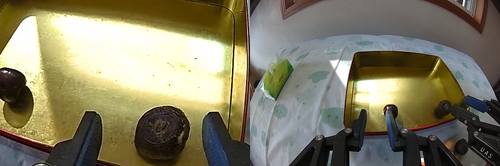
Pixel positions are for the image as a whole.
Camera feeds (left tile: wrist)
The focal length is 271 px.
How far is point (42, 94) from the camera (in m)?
0.199
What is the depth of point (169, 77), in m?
0.209
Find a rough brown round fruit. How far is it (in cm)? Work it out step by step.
Position in the image: (162, 133)
Edges: (135, 130), (187, 138)
Apparent size = √((187 - 135)² + (138 - 130)²) = 53 px
True size ≈ 3.2 cm
Depth = focal length · true size / apparent size = 271 · 3.2 / 53 = 16.4 cm
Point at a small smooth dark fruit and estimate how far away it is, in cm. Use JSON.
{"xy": [9, 82], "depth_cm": 17.9}
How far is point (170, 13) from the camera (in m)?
0.251
